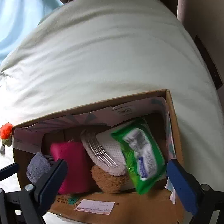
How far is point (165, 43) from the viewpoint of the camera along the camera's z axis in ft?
0.77

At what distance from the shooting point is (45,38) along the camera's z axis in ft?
1.23

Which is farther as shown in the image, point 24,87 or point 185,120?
point 24,87

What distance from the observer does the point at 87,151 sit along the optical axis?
0.21m

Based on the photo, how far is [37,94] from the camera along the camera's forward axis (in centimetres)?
33.8

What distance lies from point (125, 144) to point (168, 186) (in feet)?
0.34

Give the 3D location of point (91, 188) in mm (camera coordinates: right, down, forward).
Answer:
(-40, 143, 204)

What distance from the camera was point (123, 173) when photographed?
176mm

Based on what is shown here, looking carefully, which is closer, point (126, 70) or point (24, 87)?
point (126, 70)

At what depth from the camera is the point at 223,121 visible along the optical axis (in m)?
0.17

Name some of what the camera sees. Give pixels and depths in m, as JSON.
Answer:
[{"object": "cardboard box", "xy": [126, 211], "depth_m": 0.140}]

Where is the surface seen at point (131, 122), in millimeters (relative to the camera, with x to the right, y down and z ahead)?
(31, 17, 201)

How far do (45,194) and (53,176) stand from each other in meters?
0.02

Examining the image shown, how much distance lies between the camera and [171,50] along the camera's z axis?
22.6 centimetres

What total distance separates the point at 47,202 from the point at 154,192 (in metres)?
0.17

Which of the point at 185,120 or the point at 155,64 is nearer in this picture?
the point at 185,120

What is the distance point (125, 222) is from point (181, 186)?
4.12 inches

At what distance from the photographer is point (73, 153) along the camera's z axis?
0.642 feet
